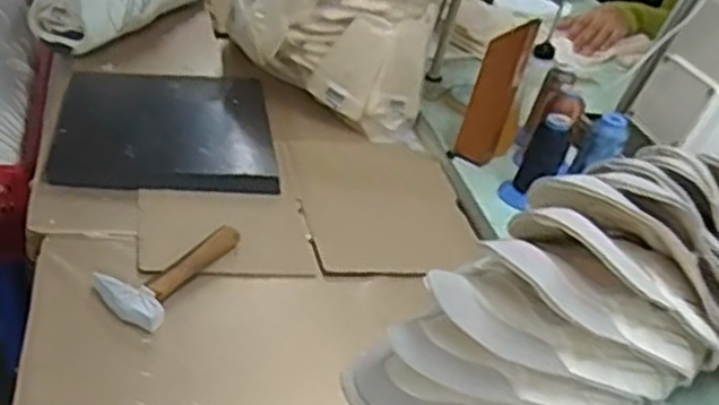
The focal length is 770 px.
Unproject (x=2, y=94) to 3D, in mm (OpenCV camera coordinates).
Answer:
(-661, -207, 1348)

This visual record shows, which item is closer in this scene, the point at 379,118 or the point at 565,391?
the point at 565,391

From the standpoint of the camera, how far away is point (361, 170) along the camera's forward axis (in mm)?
1069

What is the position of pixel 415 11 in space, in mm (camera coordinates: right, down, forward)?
(68, -273, 1201)

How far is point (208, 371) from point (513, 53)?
0.549 metres

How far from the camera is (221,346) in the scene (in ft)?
2.468

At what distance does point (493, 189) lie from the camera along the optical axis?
1052mm

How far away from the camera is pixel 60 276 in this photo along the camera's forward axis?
31.30 inches

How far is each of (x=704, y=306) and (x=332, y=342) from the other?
314 mm

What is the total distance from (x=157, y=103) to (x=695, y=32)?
70.1cm

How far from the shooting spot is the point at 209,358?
734 millimetres

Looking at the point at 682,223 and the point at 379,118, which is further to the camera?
the point at 379,118

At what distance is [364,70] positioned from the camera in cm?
113.5

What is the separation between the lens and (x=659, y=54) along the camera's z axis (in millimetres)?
1173

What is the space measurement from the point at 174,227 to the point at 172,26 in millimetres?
628

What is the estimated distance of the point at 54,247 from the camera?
830 mm

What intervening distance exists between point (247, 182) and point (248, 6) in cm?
36.1

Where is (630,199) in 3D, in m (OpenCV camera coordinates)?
(0.210, 0.001, 0.701)

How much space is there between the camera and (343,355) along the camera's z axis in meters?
0.773

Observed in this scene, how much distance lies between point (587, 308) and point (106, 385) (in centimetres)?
41.6
